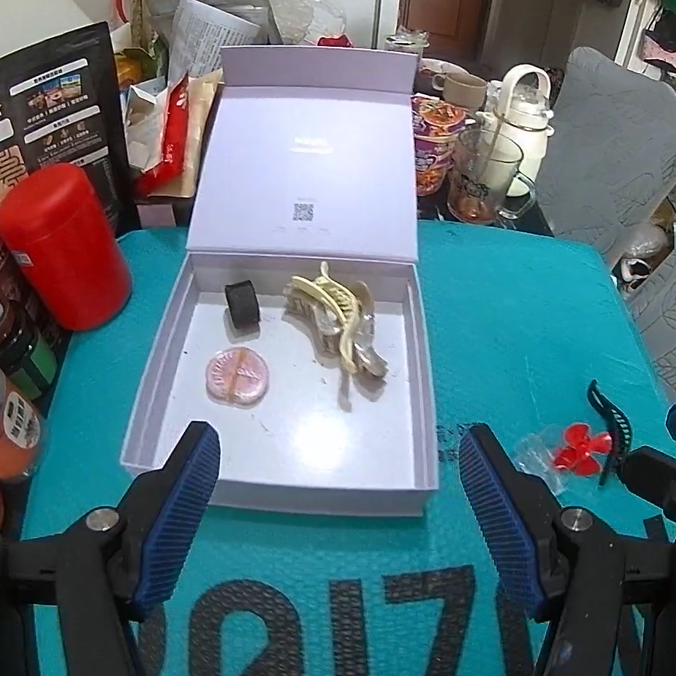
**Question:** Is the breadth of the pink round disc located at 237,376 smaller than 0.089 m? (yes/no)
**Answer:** yes

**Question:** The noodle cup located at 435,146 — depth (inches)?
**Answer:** roughly 21.3 in

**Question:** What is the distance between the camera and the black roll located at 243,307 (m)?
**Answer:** roughly 0.402 m

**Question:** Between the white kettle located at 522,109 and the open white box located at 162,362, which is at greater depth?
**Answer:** the white kettle

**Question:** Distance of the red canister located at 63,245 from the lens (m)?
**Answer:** roughly 0.347 m

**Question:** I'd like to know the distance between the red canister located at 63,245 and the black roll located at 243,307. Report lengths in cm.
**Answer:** roughly 17.8 cm

